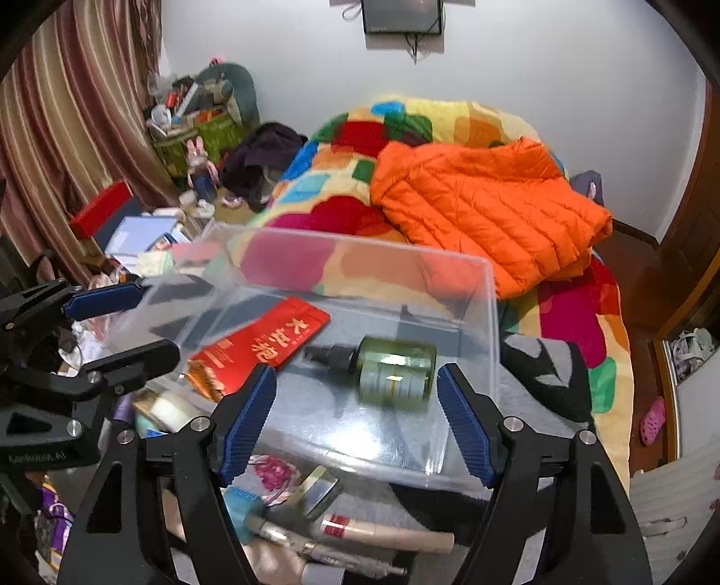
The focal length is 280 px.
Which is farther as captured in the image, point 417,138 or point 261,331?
point 417,138

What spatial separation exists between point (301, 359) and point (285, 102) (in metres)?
1.79

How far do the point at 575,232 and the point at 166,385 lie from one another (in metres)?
0.53

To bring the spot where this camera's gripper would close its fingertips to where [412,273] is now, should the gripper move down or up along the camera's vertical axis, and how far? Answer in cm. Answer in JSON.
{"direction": "up", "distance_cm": 5.7}

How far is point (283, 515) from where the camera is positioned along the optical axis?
0.458 ft

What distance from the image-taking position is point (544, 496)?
0.13 meters

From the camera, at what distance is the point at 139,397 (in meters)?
0.17

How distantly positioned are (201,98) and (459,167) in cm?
171.5

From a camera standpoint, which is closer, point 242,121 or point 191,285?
point 191,285

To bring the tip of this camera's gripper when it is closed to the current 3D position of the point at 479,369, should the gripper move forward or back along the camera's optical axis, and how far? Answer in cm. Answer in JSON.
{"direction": "forward", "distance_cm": 2.8}

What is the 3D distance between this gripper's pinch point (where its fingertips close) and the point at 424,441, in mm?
94

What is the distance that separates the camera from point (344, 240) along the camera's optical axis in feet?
0.72

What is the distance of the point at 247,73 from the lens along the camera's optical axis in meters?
1.22

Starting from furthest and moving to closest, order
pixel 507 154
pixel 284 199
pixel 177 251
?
pixel 177 251, pixel 284 199, pixel 507 154

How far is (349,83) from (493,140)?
1.10 m

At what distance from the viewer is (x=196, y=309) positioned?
24.2cm

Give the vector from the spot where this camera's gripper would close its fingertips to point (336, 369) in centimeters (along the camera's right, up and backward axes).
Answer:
(-1.4, -1.3, -6.2)

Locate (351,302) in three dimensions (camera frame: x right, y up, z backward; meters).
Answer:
(-0.002, -0.003, -0.264)

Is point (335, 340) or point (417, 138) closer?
point (335, 340)

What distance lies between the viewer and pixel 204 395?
17.9 cm

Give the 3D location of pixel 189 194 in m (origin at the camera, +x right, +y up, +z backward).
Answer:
(-0.652, 0.413, -0.904)

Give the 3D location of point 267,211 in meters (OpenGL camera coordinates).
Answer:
(-0.192, 0.192, -0.571)

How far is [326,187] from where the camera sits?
1.917ft

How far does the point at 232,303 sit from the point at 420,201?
1.178 feet

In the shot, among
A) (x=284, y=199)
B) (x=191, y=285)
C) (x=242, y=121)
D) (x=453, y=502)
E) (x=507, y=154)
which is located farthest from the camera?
(x=242, y=121)

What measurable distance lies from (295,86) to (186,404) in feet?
5.92

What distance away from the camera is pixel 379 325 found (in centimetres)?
24.9
